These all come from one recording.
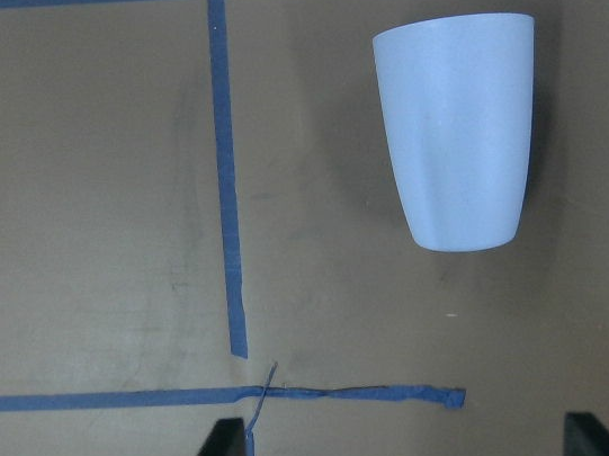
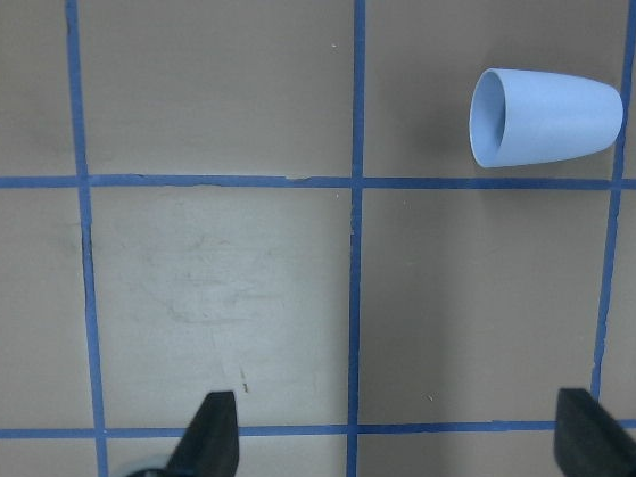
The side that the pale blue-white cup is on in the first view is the right.
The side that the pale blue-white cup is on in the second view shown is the right.
